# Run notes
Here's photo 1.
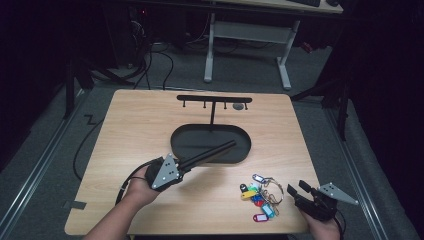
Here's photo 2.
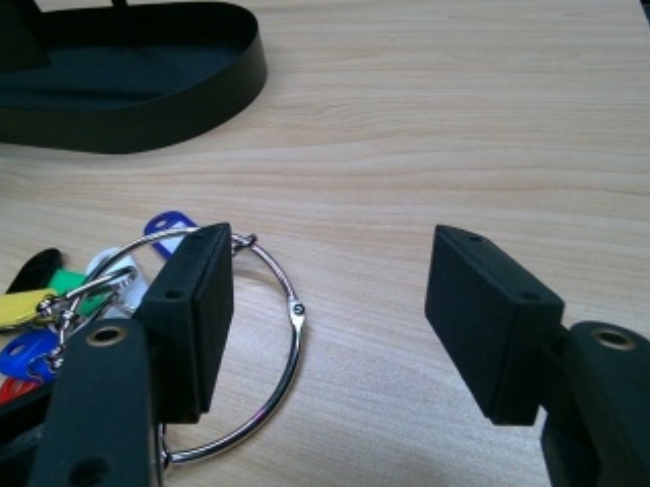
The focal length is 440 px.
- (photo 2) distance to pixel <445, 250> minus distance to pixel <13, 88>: -250 millimeters
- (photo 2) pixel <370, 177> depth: 216 millimeters
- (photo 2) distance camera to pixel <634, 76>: 250 millimeters
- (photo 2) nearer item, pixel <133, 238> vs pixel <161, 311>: Pixel <161, 311>
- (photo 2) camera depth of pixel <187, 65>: 329 millimeters
